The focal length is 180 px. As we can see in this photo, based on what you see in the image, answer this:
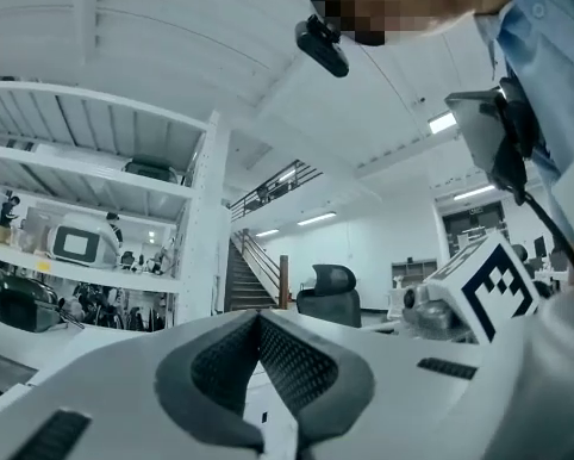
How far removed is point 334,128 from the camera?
213.3cm

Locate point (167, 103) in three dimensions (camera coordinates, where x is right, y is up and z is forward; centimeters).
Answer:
(-122.3, 136.7, 139.0)

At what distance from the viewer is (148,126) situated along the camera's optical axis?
2.493 feet

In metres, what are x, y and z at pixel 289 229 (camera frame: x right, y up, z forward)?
(0.095, 0.018, 5.545)

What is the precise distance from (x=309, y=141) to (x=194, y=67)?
164.0 centimetres

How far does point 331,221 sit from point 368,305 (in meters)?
2.171

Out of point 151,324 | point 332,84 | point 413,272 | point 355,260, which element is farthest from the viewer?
point 355,260

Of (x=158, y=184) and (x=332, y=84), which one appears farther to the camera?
(x=332, y=84)

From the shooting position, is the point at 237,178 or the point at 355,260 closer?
the point at 355,260

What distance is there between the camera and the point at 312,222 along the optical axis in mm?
4975

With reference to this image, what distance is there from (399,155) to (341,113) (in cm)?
124.2

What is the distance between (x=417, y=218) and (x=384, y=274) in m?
1.277

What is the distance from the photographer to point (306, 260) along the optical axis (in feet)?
16.151

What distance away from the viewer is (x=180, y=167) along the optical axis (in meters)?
1.188

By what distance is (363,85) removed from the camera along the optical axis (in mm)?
1515

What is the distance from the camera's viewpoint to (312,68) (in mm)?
1227

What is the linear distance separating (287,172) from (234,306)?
368.4 centimetres

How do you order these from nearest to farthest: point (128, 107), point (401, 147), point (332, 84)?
point (128, 107)
point (332, 84)
point (401, 147)

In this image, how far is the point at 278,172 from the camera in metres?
4.863

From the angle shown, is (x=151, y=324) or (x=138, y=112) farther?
(x=151, y=324)

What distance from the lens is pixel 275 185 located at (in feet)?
17.047

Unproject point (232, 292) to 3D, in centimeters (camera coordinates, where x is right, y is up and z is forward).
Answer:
(-108.1, -129.7, 346.2)

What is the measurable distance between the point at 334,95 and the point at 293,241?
161.85 inches
